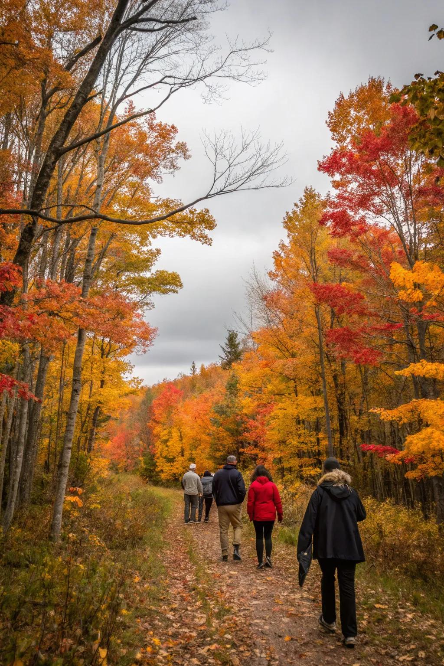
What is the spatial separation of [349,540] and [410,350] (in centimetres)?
878

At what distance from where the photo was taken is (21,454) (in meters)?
7.57

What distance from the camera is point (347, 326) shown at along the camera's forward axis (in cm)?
1134

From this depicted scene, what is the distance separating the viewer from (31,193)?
27.9 ft

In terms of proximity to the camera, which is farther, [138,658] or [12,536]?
[12,536]

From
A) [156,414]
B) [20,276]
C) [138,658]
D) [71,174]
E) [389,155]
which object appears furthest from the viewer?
[156,414]

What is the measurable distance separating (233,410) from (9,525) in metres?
17.8

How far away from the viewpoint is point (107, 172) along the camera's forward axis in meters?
10.5

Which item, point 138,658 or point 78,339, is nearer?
point 138,658

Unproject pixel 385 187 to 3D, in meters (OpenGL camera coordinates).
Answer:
(4.65, 4.15, -10.05)

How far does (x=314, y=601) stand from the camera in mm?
4949

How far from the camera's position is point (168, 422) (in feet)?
114

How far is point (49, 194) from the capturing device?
1018 centimetres

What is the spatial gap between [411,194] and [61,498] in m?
11.5

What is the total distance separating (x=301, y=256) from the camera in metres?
15.1

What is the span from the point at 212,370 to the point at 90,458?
53.3m

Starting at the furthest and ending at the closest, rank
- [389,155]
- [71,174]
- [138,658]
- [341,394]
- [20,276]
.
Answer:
[341,394] → [71,174] → [389,155] → [20,276] → [138,658]

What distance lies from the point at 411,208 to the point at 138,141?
820cm

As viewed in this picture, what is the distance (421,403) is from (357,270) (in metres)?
4.81

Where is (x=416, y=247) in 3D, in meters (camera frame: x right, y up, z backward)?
(5.68, 2.50, -10.28)

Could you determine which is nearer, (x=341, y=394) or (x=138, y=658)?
(x=138, y=658)

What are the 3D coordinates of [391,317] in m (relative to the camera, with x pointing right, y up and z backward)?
(6.21, 0.58, -12.93)

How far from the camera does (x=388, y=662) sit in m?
3.48
